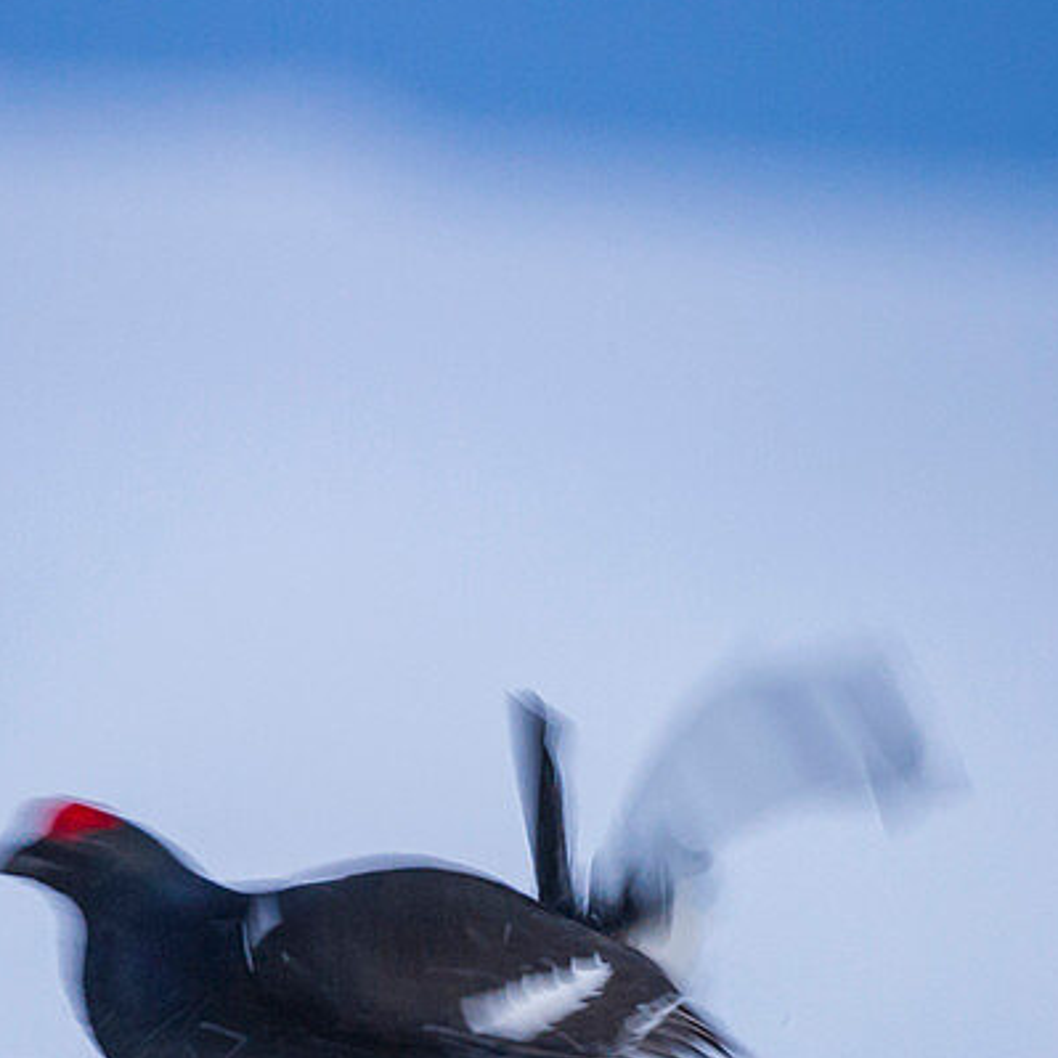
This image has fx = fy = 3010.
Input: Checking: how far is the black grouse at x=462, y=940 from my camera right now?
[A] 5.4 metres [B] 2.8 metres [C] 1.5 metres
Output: [C] 1.5 metres
